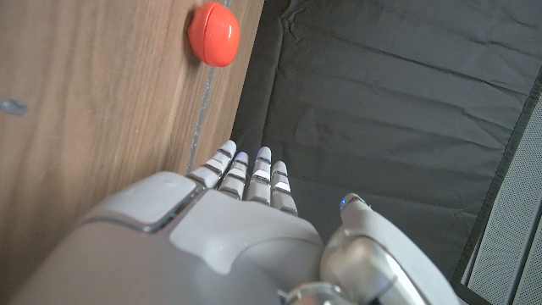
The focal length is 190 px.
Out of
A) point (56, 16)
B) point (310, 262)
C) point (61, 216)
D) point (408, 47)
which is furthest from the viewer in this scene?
point (408, 47)

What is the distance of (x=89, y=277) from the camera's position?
4.4 cm

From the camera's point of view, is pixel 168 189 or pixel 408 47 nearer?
pixel 168 189

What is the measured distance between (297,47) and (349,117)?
0.228 meters

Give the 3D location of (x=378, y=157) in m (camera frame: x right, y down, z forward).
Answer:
(0.310, -0.006, 0.558)

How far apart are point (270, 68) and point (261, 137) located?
17.7 centimetres

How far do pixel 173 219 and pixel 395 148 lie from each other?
2.086 feet

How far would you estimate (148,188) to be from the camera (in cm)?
6.6

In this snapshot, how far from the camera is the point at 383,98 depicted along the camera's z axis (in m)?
0.535

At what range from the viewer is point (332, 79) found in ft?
1.714

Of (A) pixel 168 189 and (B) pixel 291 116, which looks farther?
(B) pixel 291 116

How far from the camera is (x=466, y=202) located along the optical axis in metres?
0.606

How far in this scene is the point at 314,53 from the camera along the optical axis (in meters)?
0.514

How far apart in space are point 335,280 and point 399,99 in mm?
620

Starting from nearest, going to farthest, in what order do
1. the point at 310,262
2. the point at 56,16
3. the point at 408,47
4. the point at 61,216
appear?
the point at 310,262, the point at 56,16, the point at 61,216, the point at 408,47

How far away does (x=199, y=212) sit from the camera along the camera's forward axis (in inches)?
2.53

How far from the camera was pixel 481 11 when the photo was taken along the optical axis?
1.691 feet

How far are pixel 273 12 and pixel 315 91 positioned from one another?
0.223 m

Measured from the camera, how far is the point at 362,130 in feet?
1.784

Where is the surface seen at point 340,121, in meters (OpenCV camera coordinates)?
(0.188, -0.099, 0.537)

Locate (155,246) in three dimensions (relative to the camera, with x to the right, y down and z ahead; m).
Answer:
(-0.033, 0.022, 0.052)

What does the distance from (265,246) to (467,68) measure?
0.776 meters

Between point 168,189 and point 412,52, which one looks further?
point 412,52
